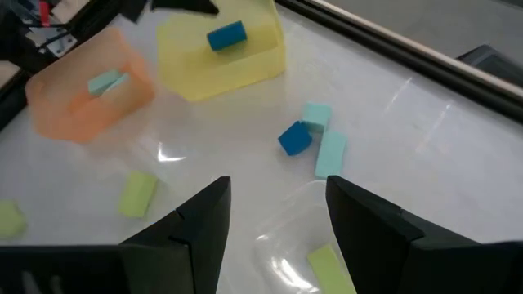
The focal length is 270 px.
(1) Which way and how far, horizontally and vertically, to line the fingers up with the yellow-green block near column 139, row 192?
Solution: left by 18.1 cm; down by 13.6 cm
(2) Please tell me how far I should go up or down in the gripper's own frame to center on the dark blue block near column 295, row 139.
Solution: down by 5.8 cm
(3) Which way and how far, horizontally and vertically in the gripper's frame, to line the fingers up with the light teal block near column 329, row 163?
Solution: right by 7.6 cm; down by 8.2 cm
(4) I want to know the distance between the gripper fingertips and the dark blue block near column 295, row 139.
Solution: about 24.2 cm
